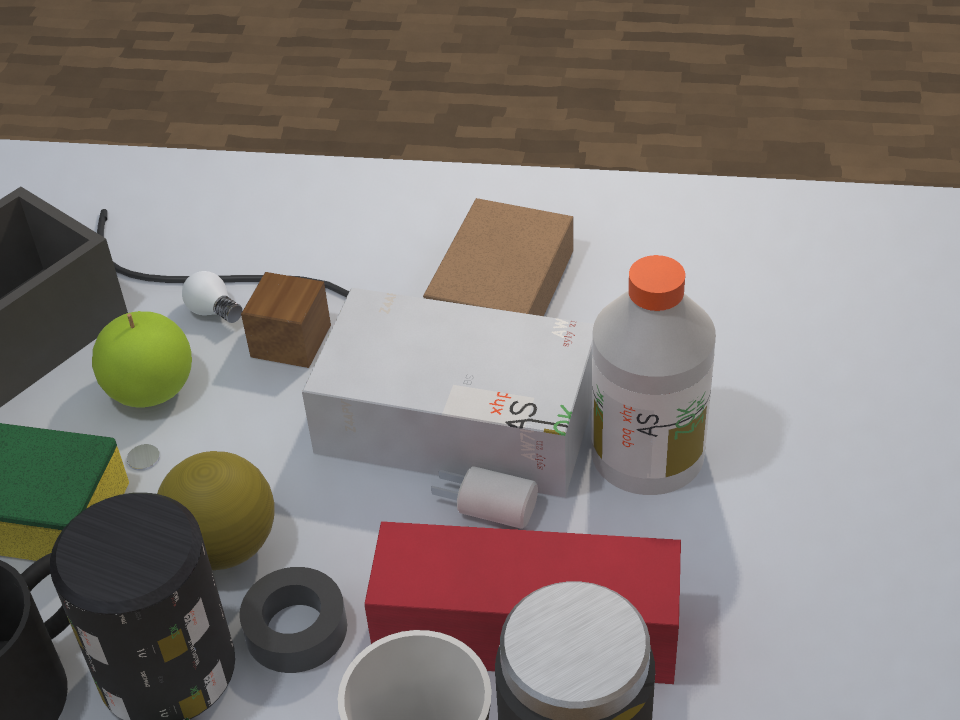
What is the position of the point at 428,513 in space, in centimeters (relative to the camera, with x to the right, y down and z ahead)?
(-3.0, 9.0, 87.4)

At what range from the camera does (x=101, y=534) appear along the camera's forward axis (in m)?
0.73

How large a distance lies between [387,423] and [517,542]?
12.6 centimetres

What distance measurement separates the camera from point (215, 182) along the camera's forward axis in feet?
3.62

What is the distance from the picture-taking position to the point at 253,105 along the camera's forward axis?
2.35m

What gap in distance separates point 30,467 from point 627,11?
71.98 inches

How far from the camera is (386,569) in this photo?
77.9 cm

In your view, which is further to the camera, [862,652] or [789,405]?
[789,405]

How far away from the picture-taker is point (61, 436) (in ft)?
2.87

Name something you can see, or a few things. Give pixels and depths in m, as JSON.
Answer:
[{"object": "ball", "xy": [224, 504], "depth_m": 0.809}]

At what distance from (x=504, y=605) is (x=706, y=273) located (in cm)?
33.9

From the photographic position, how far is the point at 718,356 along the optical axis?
95.3 cm

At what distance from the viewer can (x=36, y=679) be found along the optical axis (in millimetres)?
758

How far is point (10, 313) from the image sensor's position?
92.1cm

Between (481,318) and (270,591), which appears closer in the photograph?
(270,591)

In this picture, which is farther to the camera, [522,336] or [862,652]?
[522,336]

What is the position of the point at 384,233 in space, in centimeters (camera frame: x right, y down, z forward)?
(-6.7, -8.9, 105.3)

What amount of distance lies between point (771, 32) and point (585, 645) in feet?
6.45
